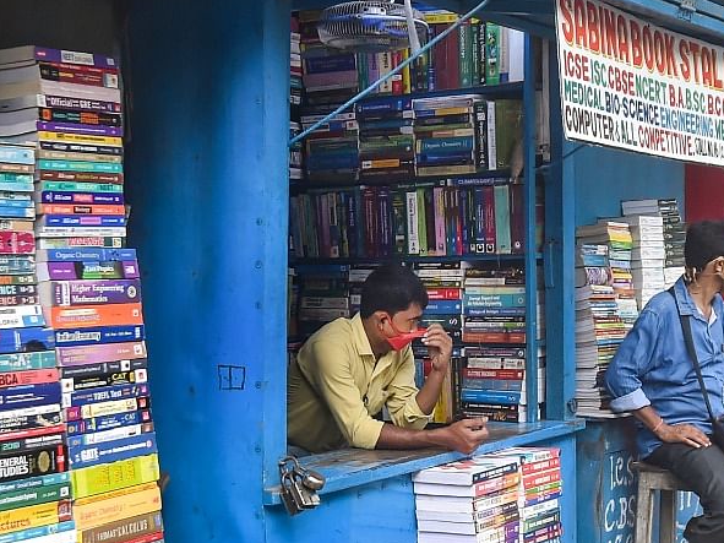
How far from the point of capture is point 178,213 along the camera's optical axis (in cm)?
427

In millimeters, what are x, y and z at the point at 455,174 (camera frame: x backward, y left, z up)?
(-5923, -428, 446)

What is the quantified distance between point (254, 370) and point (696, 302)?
9.03ft

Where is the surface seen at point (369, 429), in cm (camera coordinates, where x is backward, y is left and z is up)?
(-482, -3, -60)

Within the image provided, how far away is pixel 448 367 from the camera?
549 centimetres

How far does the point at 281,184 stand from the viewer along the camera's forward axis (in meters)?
4.15

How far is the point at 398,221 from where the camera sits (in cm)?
607

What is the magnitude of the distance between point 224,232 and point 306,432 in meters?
1.36

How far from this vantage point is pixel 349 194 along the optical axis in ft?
20.3

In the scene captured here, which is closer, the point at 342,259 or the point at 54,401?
the point at 54,401

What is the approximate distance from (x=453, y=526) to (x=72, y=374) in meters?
1.60

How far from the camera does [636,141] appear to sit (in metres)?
4.75

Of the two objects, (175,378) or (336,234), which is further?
(336,234)

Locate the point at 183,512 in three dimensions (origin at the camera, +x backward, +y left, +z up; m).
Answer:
(-4.19, 0.60, -0.81)

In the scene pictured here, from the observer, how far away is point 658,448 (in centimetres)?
593

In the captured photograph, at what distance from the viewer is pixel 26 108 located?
3.69 meters

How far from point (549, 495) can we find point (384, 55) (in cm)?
252

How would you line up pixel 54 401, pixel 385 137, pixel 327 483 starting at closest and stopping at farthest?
pixel 54 401 → pixel 327 483 → pixel 385 137

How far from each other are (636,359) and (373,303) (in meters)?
1.40

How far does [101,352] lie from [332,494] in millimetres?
991

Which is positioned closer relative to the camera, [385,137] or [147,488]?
[147,488]

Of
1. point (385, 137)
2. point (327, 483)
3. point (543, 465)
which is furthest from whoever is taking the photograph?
point (385, 137)

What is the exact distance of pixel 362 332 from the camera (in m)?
5.14
